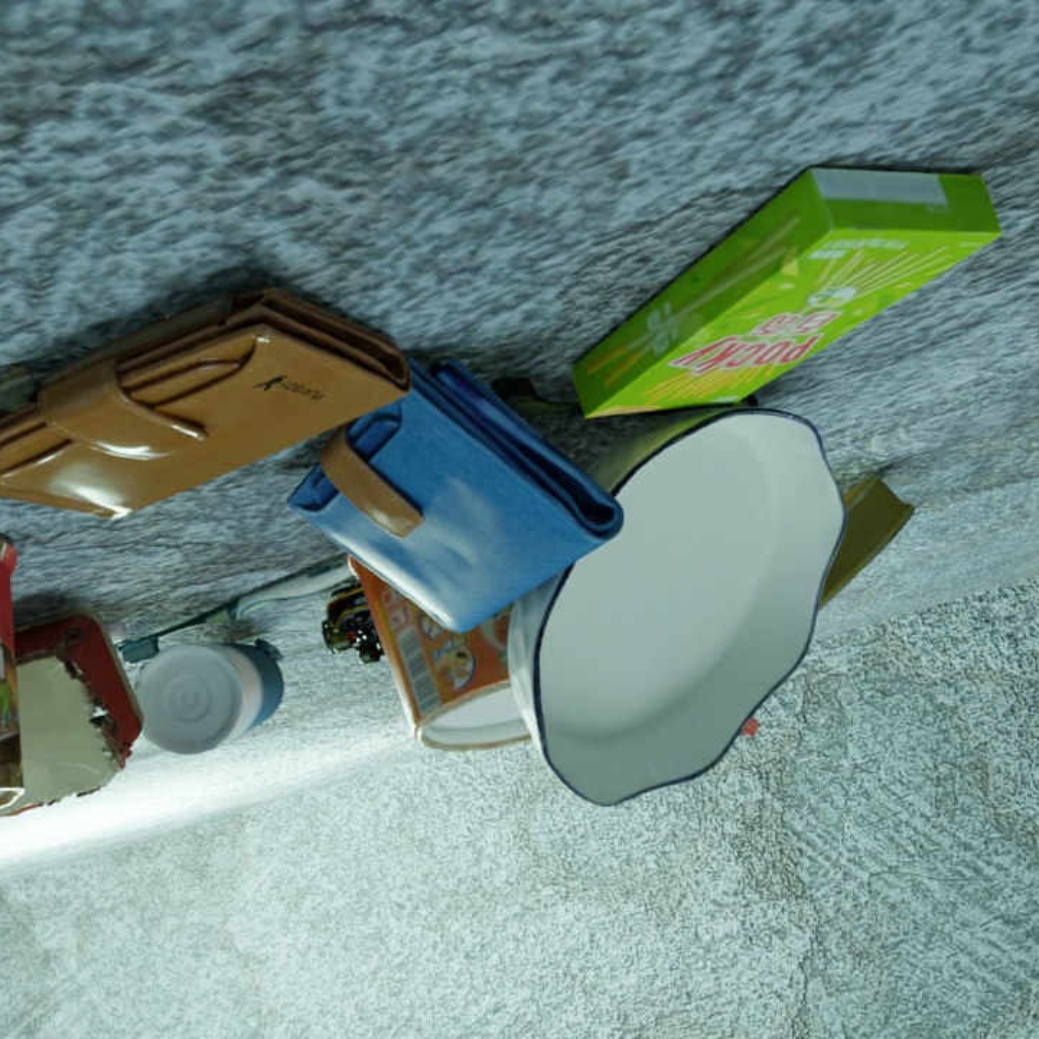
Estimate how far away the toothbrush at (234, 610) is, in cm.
80.6
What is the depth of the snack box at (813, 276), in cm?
50.6
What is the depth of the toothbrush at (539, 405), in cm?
60.3
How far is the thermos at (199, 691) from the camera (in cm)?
85.3
